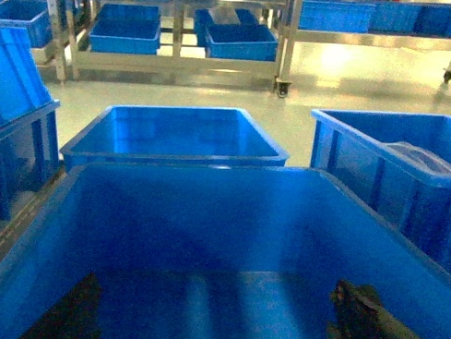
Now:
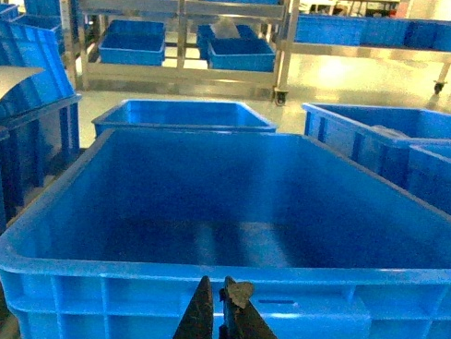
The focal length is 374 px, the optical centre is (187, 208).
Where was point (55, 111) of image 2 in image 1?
[24, 126]
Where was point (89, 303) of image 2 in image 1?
out of view
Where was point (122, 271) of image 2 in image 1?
out of view
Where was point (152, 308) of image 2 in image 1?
out of view
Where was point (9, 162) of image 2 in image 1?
out of view
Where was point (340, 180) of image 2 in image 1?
[375, 252]
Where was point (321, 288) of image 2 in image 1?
out of view
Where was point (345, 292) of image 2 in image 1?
out of view
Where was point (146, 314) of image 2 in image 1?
out of view
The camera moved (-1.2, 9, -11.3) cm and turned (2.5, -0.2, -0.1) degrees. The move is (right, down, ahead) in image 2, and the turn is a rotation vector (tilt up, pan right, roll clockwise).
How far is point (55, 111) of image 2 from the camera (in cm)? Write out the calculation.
In image 1: (24, 126)
Lens distortion: small
With the camera's turn undone = (24, 126) rotated by (-2.5, 0.2, 0.1) degrees = (27, 143)
Parallax in y = 143 - 111 = 32 px
Pixels from centre = 143 - 208 = -65 px
Depth = (focal length × move down - pixels from centre × move ahead) / parallax = (374 × 9 - (-65) × (-11.3)) / 32 = (3366 - 734.5) / 32 = 2631.5 / 32 = 82.2 cm
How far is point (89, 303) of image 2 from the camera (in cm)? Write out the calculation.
In image 1: out of view, so can't triangulate
Estimated depth ≈ 20.2 cm
